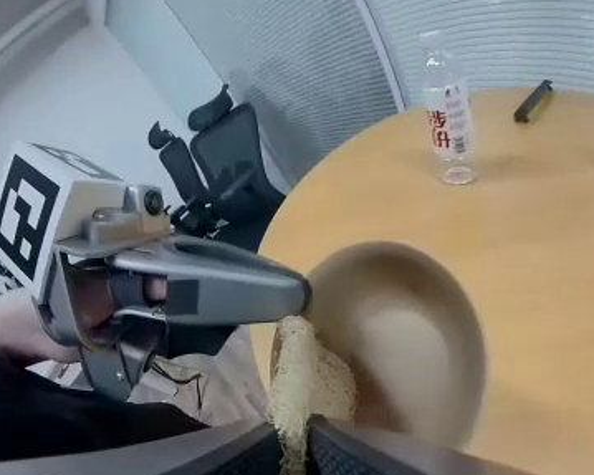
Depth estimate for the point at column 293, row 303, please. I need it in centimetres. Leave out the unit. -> 13.1
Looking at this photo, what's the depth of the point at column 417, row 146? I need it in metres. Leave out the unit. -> 0.526
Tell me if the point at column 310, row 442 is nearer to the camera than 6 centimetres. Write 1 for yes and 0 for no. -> 0
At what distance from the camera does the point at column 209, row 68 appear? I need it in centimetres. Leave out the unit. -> 158.7
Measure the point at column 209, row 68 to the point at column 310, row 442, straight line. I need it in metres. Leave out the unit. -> 2.056
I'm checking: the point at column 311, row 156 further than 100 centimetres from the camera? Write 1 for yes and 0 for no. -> 1
